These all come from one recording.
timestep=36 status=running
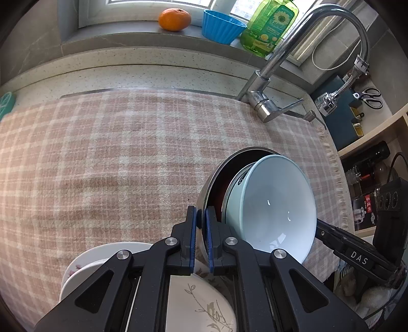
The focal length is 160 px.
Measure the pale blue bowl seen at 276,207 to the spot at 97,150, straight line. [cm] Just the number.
22.3

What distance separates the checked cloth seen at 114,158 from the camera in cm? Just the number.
17.6

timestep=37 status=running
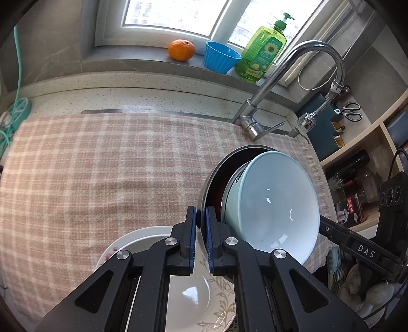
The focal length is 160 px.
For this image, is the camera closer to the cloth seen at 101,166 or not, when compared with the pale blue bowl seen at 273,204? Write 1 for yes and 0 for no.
0

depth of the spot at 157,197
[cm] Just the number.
23.5

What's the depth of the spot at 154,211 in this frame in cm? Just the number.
22.6

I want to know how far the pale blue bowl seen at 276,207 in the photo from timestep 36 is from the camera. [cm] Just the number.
14.5

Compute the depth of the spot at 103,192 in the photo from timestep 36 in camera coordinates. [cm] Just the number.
15.7

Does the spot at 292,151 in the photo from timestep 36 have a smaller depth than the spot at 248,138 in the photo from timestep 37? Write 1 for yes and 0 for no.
1

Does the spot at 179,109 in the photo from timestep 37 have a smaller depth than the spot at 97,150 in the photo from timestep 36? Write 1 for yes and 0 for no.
0

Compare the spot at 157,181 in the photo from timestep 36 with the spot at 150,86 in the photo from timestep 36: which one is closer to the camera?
spot at 157,181 in the photo from timestep 36

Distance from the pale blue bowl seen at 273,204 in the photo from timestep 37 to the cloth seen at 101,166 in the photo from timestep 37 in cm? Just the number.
25.2

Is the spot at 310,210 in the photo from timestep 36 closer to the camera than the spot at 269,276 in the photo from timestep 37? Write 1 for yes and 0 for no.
0

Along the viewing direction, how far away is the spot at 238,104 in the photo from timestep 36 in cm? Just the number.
28.3

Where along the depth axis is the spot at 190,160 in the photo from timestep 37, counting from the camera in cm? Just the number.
28.6

